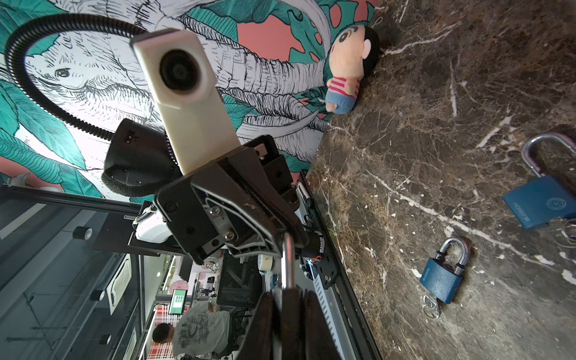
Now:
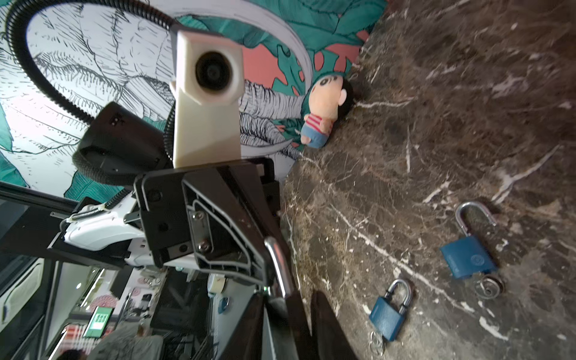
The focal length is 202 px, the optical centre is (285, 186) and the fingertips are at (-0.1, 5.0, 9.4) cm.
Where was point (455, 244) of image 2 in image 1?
[523, 189]
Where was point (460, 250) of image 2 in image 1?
[530, 195]
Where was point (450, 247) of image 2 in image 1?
[516, 194]
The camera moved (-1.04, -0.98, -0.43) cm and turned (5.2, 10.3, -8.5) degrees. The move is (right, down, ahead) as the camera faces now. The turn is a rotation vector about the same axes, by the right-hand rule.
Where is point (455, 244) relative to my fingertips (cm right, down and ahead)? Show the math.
Match in image 1: (523, 189)
Lens distortion: small, but non-square pixels can throw off triangulation
Estimated depth ≈ 23.0 cm
Right of the camera ≈ 19.5 cm
Down from the camera ≈ 6.1 cm
From the fingertips = (right, down, depth) - fingertips = (19.5, 6.1, 23.0) - (-0.1, 5.0, 9.4) = (19.6, 1.1, 13.6) cm
Between the fingers? no
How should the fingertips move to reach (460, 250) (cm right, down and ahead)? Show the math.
Match in image 1: (530, 195)
Lens distortion: small, but non-square pixels can throw off triangulation
Estimated depth ≈ 22.4 cm
Right of the camera ≈ 19.5 cm
Down from the camera ≈ 6.6 cm
From the fingertips = (right, down, depth) - fingertips = (19.5, 6.6, 22.4) - (-0.1, 5.0, 9.4) = (19.6, 1.6, 13.0) cm
Between the fingers? no
